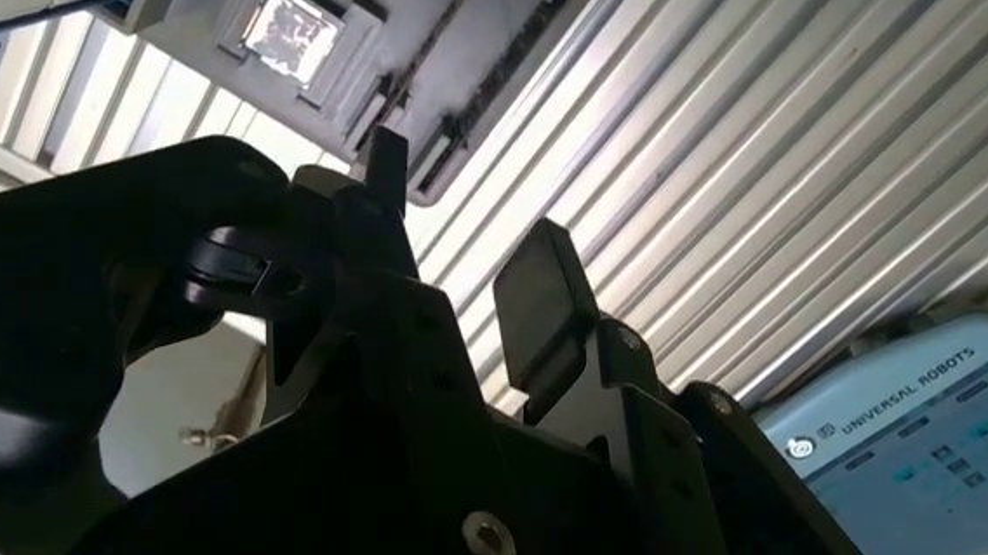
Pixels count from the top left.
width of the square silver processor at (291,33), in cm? 3.6cm
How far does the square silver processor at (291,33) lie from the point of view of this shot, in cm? 31.0cm
